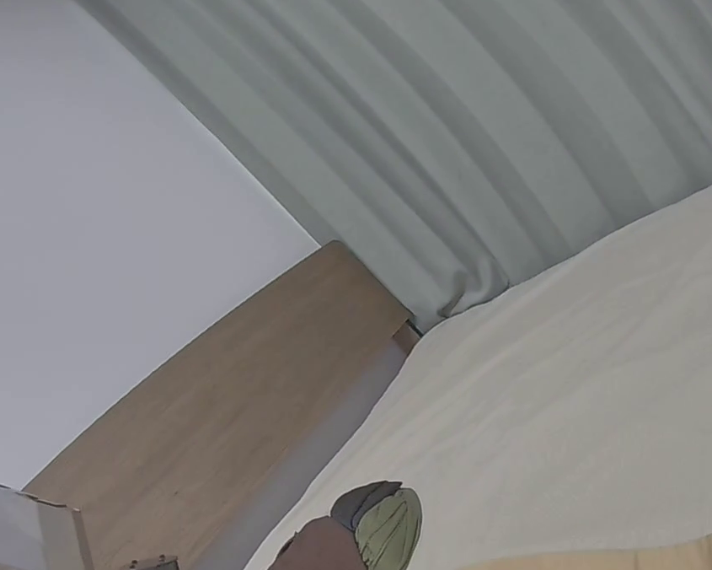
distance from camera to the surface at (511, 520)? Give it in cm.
41.4
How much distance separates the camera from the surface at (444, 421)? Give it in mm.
784
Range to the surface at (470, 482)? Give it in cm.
54.2
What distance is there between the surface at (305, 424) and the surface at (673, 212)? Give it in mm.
1084
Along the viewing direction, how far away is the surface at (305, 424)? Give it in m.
1.166
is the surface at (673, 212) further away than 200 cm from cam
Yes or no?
No.
